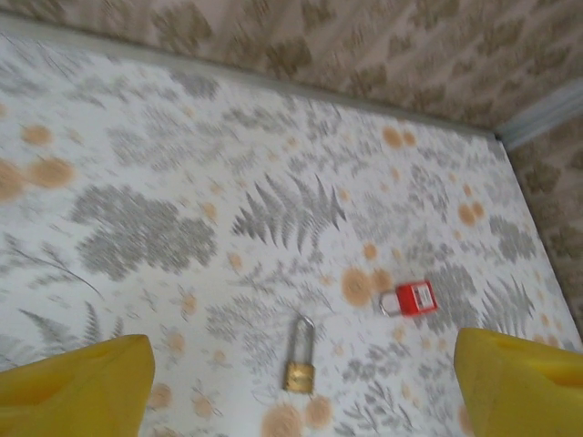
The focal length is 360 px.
If the small red square plastic padlock at <415, 298> were nudged slightly to the right from the camera's view, would the small red square plastic padlock at <415, 298> and the brass padlock at <298, 381> end up further apart or closer together?
A. closer together
B. further apart
Answer: B
Which of the small red square plastic padlock at <415, 298> or the brass padlock at <298, 381> does not have the other one to its right, from the camera's view?
A. the small red square plastic padlock
B. the brass padlock
Answer: A
Using the usual image convention with the origin at the top-left corner, which has a greater row index: the small red square plastic padlock at <415, 298> or the brass padlock at <298, 381>?
A. the small red square plastic padlock
B. the brass padlock
Answer: B
Suppose the picture is drawn on a screen starting at its bottom row. Which shows up first, the brass padlock at <298, 381> or the small red square plastic padlock at <415, 298>?
A. the small red square plastic padlock
B. the brass padlock
Answer: B
